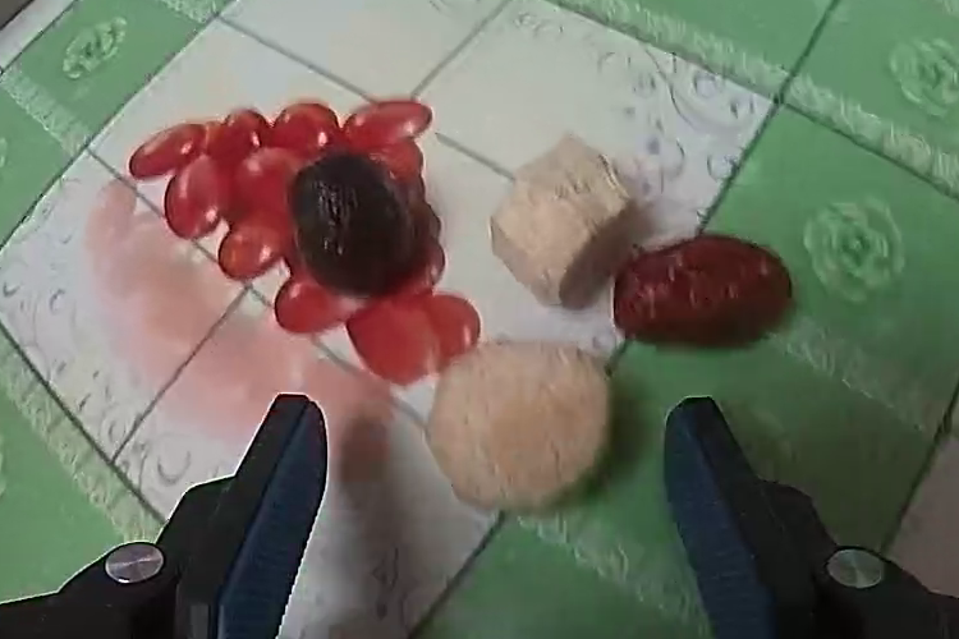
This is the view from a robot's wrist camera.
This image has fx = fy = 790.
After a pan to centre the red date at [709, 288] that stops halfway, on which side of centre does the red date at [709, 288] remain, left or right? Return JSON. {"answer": "right"}
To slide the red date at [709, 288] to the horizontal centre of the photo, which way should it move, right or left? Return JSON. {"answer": "left"}
